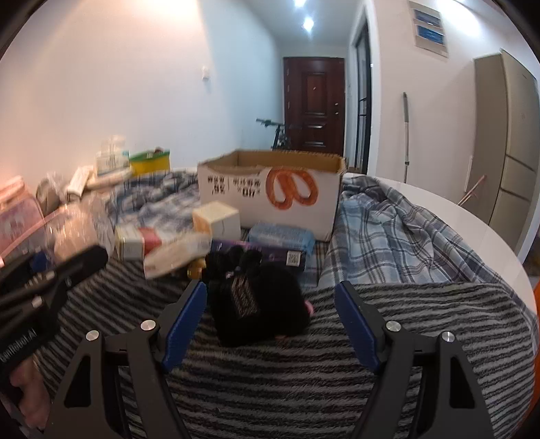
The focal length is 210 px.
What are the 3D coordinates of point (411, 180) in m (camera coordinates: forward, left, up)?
(1.386, -1.120, 0.322)

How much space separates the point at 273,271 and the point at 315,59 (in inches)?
176.01

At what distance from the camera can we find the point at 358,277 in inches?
8.30

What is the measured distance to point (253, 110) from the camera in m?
2.274

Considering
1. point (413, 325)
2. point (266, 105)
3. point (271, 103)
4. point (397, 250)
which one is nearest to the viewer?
point (413, 325)

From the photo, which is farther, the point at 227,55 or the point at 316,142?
the point at 316,142

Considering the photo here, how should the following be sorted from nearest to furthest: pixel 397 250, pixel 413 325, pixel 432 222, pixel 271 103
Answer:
pixel 413 325, pixel 397 250, pixel 432 222, pixel 271 103

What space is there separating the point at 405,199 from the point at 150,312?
1.365 ft

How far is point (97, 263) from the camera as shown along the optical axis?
103mm

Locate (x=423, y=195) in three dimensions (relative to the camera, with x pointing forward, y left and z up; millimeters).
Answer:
(462, -418, 68)

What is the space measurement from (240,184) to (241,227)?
66 millimetres

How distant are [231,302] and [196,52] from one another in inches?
62.84

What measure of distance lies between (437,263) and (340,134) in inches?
162.73

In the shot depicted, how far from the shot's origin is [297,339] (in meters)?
0.117

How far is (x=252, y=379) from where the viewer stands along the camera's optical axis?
101 mm

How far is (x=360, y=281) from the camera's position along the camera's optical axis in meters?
0.204

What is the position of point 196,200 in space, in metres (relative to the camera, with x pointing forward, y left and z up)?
(0.433, 0.157, 0.042)

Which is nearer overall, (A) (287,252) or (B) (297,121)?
(A) (287,252)

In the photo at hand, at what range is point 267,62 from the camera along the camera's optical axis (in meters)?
2.507

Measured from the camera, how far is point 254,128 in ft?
7.837

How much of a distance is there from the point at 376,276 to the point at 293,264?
0.093 metres

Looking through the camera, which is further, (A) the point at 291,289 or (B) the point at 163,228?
(B) the point at 163,228

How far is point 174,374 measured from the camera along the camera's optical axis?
99mm
